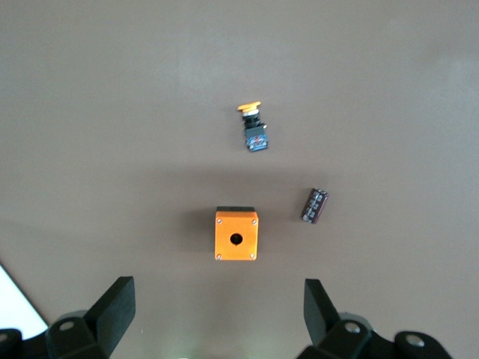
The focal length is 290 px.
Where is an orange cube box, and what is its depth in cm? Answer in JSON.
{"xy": [236, 224], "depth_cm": 48.4}
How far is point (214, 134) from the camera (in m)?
0.51
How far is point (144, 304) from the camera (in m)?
0.58
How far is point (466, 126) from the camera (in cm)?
52.7
